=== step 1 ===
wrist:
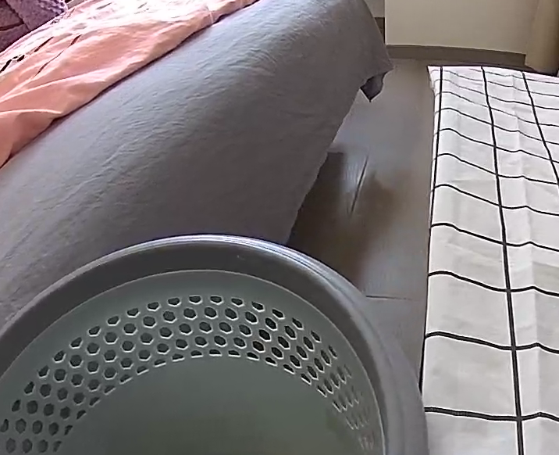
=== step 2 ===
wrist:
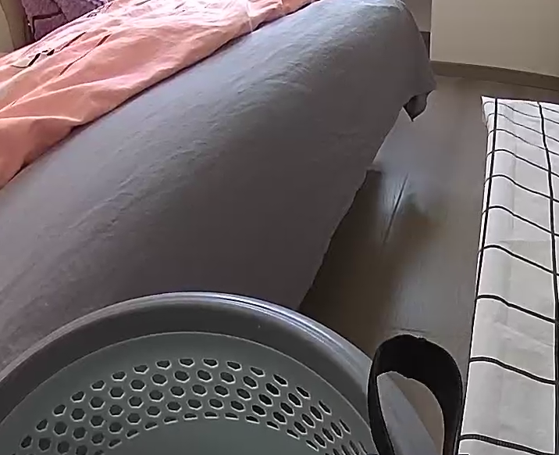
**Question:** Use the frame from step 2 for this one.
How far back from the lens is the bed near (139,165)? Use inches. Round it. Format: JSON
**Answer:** {"value_in": 15}

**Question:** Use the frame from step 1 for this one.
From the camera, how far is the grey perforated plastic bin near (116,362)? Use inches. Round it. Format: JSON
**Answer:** {"value_in": 12}

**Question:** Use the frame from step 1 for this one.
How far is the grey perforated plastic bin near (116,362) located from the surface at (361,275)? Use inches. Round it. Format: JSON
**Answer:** {"value_in": 27}

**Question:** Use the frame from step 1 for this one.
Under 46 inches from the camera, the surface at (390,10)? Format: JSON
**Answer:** {"value": false}

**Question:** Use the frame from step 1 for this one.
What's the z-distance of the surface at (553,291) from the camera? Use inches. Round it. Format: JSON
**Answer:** {"value_in": 9}

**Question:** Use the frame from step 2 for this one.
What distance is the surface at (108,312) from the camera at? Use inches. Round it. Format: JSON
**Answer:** {"value_in": 10}

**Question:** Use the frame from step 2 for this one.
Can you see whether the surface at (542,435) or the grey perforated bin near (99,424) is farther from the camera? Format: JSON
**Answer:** {"value": "grey perforated bin near (99,424)"}

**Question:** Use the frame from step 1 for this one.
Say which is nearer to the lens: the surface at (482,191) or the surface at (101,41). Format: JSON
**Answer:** {"value": "surface at (482,191)"}

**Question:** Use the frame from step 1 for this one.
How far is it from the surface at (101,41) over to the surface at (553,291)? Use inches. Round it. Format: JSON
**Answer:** {"value_in": 23}

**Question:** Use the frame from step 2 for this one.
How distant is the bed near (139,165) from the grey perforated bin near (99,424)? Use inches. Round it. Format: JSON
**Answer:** {"value_in": 8}

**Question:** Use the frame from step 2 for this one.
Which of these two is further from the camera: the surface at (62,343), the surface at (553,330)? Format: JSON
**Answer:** {"value": "surface at (62,343)"}

